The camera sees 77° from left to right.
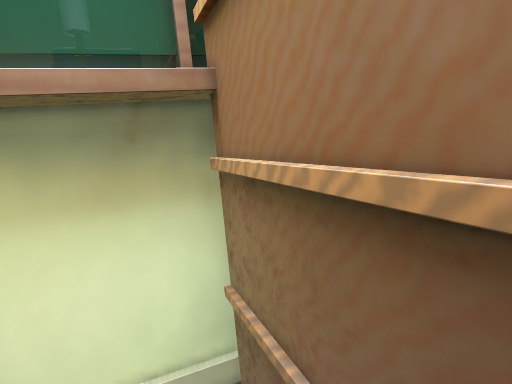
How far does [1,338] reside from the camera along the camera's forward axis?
79.7 centimetres

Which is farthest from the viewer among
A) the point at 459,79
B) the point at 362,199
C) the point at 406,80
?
the point at 362,199

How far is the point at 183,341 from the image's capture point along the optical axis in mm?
980

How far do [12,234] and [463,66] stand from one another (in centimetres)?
94.2

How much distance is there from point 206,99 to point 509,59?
802 millimetres

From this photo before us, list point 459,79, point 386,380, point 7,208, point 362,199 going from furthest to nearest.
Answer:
point 7,208, point 386,380, point 362,199, point 459,79

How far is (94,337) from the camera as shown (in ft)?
2.889

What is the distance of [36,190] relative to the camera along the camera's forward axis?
31.01 inches

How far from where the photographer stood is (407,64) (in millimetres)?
264

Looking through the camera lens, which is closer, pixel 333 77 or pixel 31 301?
pixel 333 77

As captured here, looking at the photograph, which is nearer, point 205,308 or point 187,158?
point 187,158

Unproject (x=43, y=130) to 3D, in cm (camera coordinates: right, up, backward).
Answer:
(-51.5, 14.9, -77.8)

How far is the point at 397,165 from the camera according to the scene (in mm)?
289

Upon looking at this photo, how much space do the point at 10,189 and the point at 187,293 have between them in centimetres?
53.1

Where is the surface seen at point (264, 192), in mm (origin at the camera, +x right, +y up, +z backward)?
(15, -1, -583)

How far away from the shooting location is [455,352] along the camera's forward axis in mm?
262

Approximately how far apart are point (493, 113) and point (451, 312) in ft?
0.515

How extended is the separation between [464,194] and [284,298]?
1.346 feet

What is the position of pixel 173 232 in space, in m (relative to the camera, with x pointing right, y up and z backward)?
(-0.239, -0.117, -0.928)

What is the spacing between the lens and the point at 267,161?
0.539 metres

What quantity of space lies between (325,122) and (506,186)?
0.710 feet

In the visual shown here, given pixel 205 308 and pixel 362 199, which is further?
pixel 205 308

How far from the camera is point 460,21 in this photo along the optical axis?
220mm
